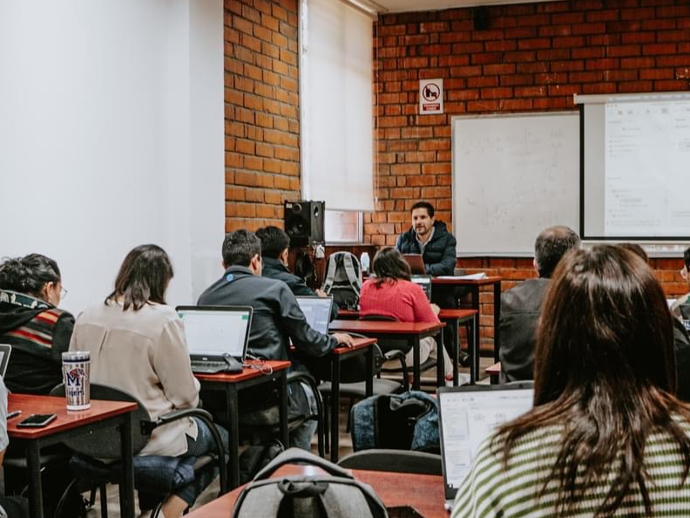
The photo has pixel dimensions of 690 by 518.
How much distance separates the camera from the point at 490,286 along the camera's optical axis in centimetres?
845

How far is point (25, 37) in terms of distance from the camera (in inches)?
178

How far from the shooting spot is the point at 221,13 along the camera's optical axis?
235 inches

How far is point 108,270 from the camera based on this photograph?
5055 mm

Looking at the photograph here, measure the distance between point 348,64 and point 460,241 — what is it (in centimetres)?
191

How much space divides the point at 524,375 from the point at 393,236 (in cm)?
487

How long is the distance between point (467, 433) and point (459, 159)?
21.8ft

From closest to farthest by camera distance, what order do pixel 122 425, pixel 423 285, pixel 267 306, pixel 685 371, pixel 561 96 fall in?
pixel 685 371
pixel 122 425
pixel 267 306
pixel 423 285
pixel 561 96

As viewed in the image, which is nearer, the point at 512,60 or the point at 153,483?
the point at 153,483

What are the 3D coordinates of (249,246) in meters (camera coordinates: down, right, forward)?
(-0.06, -0.46, 4.48)

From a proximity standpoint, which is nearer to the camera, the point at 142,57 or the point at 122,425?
the point at 122,425

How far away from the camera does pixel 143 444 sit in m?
3.36

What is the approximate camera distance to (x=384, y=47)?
874 cm

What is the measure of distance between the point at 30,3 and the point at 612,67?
5.25m

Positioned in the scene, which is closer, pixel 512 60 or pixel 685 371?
pixel 685 371

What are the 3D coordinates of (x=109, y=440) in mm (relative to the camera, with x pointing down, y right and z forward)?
(637, -824, 3216)

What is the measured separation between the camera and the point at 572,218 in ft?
26.7

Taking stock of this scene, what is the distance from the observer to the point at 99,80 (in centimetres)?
502

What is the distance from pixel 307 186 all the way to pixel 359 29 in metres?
1.80

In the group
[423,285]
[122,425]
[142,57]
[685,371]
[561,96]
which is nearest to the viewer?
[685,371]

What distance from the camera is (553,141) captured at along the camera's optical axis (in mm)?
8202

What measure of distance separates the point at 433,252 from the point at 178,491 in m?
4.80

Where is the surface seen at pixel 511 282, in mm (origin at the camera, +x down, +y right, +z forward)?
(221, 1544, 8389)
